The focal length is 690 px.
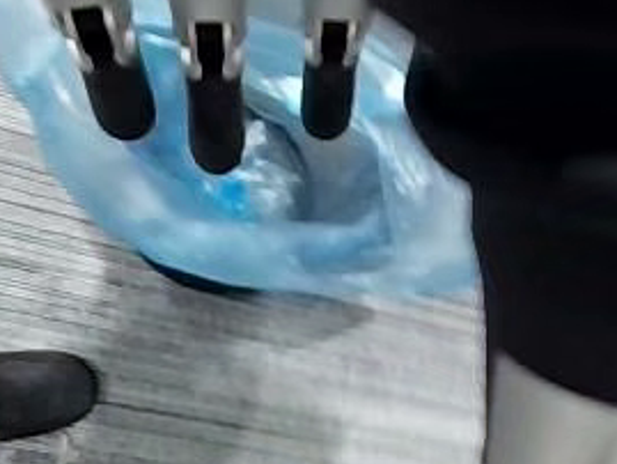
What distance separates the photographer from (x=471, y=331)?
0.67 meters

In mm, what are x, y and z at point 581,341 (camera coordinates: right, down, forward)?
(25, 10, 65)

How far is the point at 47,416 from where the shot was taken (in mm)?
514

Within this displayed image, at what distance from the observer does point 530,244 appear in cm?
6.3

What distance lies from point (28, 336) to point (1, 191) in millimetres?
117

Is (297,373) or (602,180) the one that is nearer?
(602,180)

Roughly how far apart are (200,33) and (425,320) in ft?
1.77

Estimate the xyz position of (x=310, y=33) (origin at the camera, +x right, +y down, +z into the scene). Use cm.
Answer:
(0.1, -4.5, 16.1)

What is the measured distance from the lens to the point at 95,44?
0.473 feet

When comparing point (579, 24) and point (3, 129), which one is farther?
point (3, 129)

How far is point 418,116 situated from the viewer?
0.07m

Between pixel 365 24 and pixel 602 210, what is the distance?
0.11 m

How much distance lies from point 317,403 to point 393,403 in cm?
7.4

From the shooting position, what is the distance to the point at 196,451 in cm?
56.2

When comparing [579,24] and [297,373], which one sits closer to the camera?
[579,24]

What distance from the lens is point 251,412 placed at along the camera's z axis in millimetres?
584

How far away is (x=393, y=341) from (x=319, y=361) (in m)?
0.08

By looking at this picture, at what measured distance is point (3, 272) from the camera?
540mm

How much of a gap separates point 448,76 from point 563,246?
0.02 meters

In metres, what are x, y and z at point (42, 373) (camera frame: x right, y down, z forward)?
(-0.201, 0.107, 0.518)

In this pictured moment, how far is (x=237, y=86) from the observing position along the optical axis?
164mm
